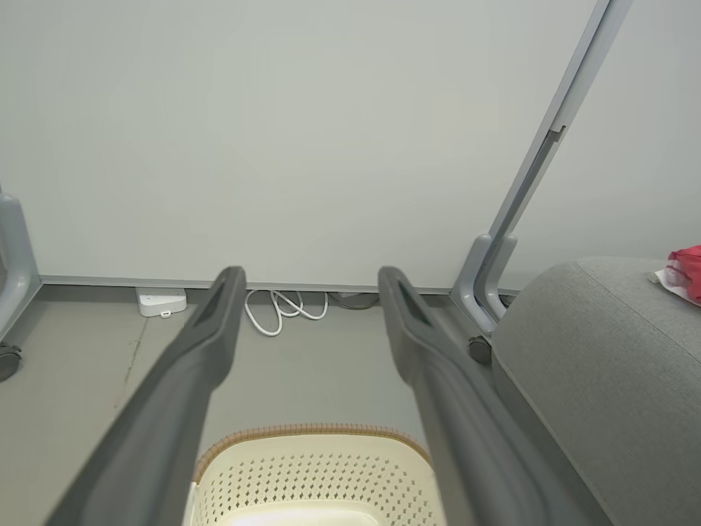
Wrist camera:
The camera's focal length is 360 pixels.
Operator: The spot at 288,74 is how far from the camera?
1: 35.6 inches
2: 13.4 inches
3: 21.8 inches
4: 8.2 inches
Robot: 3
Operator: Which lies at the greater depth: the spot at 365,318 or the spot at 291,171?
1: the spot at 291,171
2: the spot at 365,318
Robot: 2
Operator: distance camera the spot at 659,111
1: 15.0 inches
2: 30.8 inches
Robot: 2
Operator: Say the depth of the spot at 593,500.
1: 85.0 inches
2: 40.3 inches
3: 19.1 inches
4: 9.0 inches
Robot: 3
